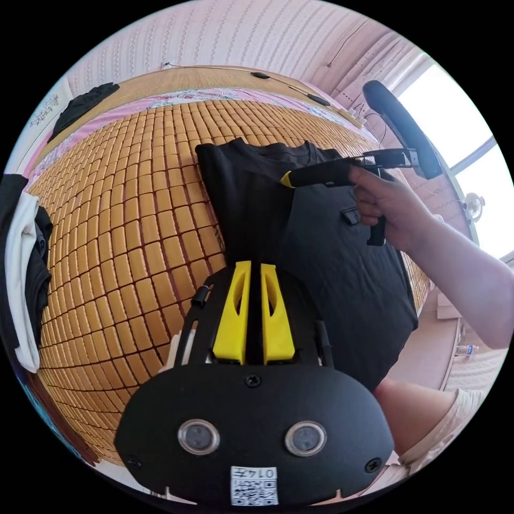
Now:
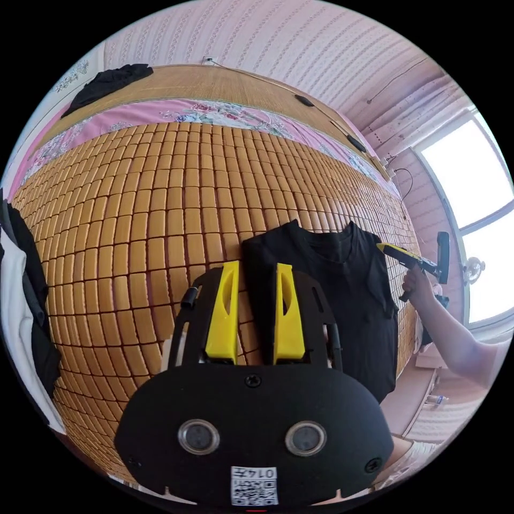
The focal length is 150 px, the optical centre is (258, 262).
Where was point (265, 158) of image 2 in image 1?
[215, 113]
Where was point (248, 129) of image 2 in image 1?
[202, 101]
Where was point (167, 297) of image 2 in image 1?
[135, 195]
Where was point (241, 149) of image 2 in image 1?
[195, 113]
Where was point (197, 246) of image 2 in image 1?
[159, 163]
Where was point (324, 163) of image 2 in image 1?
[274, 110]
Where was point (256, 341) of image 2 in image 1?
[208, 218]
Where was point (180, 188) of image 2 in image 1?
[150, 140]
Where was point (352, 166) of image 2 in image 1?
[311, 113]
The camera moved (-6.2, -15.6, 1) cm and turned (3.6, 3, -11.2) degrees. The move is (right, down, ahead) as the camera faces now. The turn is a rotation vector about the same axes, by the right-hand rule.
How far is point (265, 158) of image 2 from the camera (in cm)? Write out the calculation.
Match in image 1: (215, 113)
Lens distortion: too large to triangulate
Depth ≈ 26.2 cm
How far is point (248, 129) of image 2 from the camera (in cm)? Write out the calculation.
Match in image 1: (202, 101)
Lens distortion: too large to triangulate
Depth ≈ 27.3 cm
